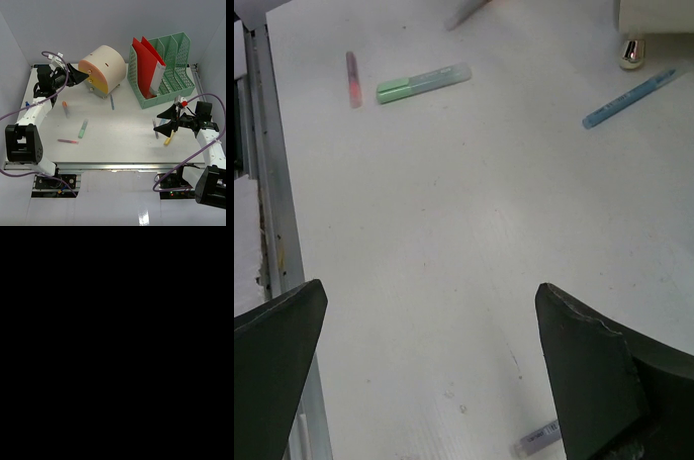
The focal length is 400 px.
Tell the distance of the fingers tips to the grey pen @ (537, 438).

about 17.3cm

